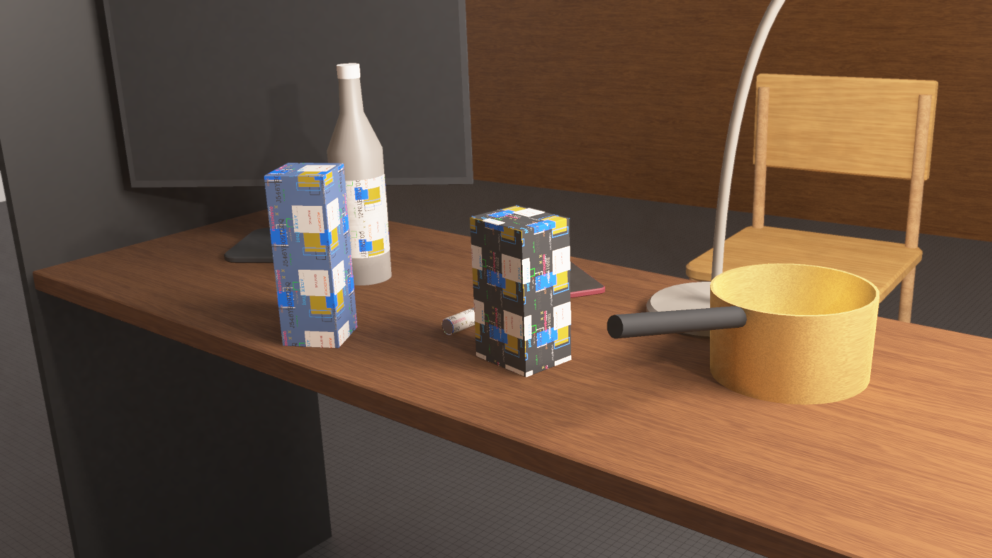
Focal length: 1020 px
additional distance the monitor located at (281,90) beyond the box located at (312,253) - 0.37 meters
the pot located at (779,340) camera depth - 1.00 meters
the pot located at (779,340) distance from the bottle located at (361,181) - 0.63 meters
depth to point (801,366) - 1.00 meters
